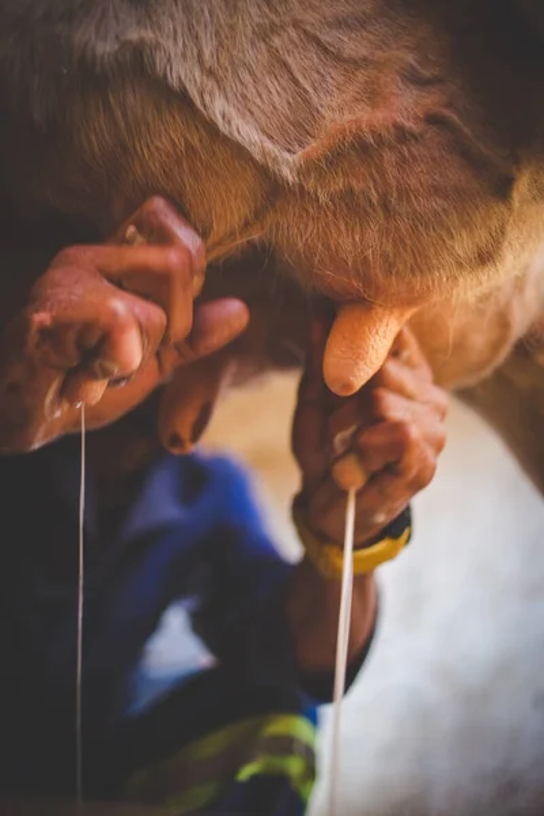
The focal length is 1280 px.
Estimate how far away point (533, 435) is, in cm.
92.8
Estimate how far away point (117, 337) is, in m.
0.70
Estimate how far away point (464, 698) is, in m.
0.97
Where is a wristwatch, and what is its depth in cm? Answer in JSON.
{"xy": [362, 554], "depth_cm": 84.3}
